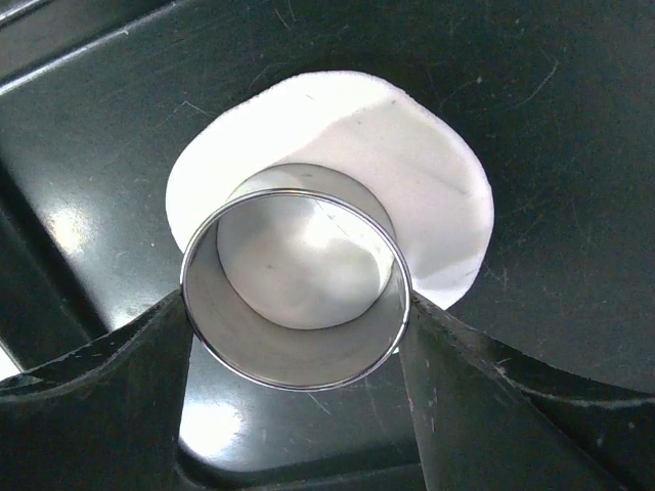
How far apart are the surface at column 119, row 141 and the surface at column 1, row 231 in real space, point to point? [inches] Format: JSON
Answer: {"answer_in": 2.5}
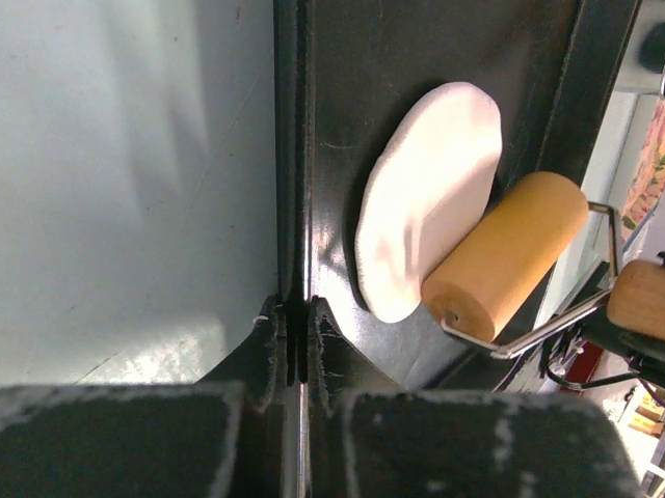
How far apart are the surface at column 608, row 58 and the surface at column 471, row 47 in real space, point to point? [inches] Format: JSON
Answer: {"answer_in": 5.0}
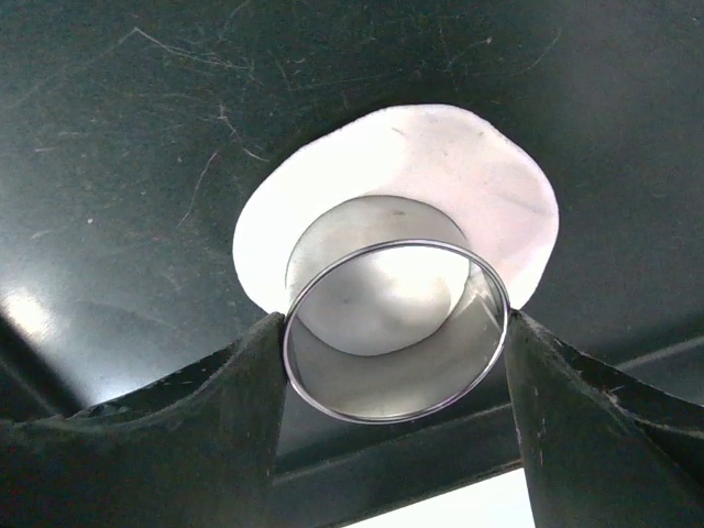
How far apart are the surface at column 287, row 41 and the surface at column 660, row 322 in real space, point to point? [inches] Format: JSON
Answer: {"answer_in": 7.7}
